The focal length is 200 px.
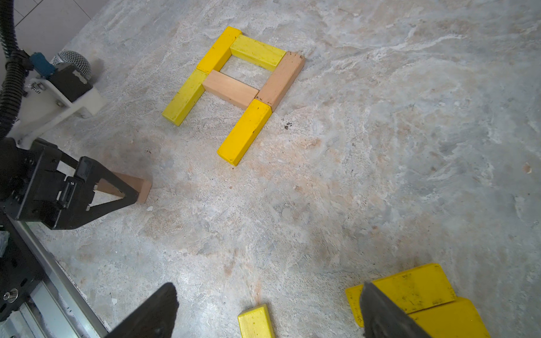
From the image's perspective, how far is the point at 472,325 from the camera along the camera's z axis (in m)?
0.173

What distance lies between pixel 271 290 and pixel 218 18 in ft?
1.424

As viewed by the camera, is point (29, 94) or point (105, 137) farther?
point (105, 137)

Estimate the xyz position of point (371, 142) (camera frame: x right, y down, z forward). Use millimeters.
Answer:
(127, -30, 256)

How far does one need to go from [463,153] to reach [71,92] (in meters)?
0.459

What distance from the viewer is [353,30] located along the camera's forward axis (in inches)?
12.69

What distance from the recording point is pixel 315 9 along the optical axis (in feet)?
1.149

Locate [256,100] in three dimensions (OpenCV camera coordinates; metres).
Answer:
(-0.021, -0.090, 0.289)

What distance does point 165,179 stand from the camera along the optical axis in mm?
283

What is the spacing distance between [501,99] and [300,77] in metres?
0.243

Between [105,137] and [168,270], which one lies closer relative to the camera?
[168,270]

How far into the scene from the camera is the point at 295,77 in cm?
30.3

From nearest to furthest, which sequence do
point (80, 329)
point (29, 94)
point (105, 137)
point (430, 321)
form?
point (430, 321) < point (29, 94) < point (80, 329) < point (105, 137)

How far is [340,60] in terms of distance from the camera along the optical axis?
30.7 centimetres

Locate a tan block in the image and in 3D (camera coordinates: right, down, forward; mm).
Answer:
[142,187], at (-184, 26, 282)

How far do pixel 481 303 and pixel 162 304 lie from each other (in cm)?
27.4

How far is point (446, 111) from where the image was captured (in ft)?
0.840

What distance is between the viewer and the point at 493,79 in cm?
26.1

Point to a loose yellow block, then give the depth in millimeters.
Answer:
(256, 325), 197 millimeters
